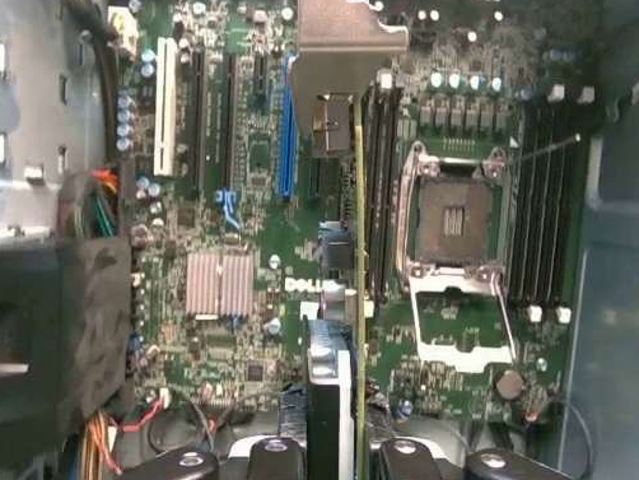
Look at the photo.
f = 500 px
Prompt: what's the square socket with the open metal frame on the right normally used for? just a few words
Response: holding a processor

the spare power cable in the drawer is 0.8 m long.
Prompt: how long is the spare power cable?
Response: the spare power cable is 0.8 m long.

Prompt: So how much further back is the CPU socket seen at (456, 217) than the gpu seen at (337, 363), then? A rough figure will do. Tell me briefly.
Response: Close to 220 mm.

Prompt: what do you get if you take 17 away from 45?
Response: taking 17 away from 45 leaves 28.

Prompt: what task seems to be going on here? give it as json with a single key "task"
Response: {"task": "installing or removing an expansion card in a computer"}

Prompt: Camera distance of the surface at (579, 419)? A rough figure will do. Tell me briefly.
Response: Estimated at 337 mm.

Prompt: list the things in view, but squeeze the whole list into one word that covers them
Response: electronics

